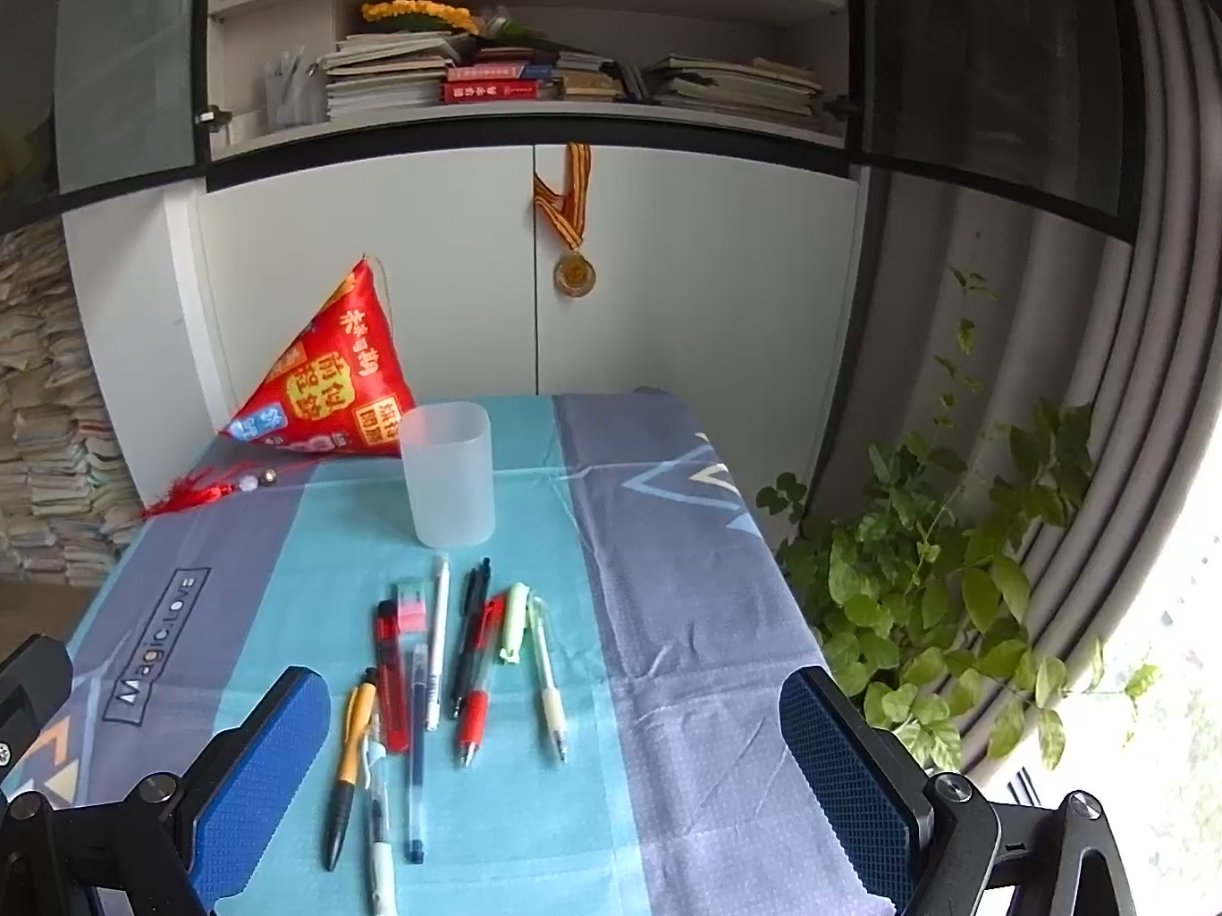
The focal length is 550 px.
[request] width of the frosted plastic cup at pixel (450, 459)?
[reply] 6.4 cm
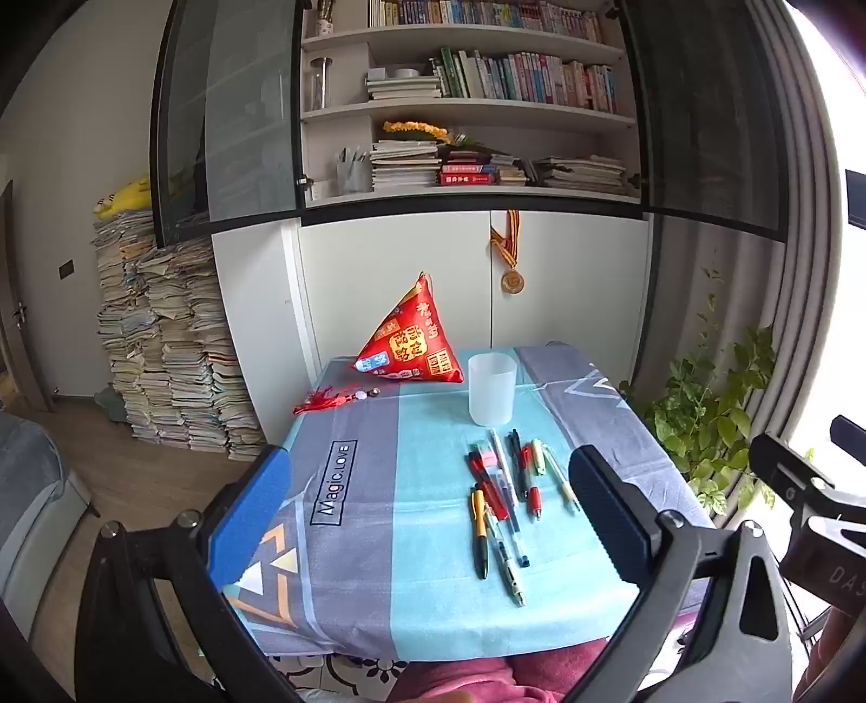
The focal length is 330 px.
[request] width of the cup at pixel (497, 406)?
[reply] 7.0 cm
